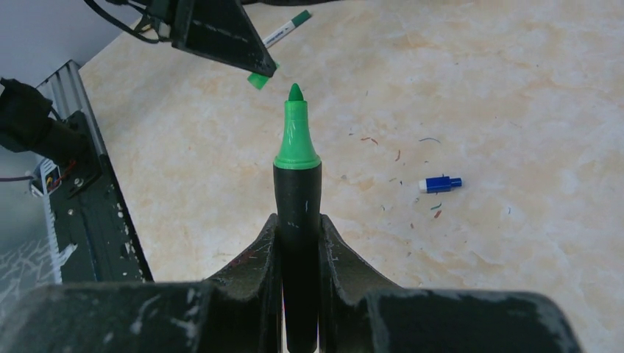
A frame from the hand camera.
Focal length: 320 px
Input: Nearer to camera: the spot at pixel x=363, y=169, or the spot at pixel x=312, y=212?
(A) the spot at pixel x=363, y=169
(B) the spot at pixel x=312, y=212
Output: B
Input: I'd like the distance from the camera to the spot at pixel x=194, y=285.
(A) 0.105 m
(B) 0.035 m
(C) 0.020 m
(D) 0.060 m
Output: B
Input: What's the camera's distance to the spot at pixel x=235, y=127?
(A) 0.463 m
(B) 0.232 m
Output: A
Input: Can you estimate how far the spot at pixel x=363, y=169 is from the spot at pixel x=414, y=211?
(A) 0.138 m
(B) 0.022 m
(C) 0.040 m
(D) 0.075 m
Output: D
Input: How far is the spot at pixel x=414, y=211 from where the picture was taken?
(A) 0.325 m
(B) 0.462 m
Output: A
